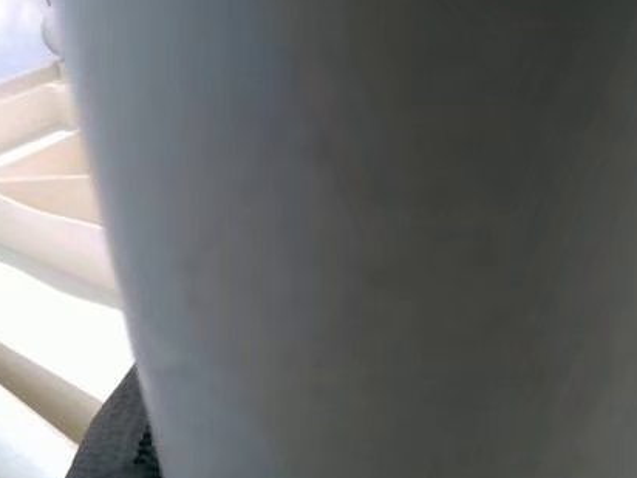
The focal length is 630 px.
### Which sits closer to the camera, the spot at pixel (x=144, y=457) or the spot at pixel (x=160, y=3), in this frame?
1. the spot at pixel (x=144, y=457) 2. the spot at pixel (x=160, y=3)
2.

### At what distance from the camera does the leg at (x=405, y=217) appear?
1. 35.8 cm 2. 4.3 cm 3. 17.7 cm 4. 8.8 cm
2.

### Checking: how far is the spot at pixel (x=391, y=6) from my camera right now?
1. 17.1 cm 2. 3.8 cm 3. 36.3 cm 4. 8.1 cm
2.

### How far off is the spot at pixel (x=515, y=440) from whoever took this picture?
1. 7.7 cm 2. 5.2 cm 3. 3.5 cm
2.

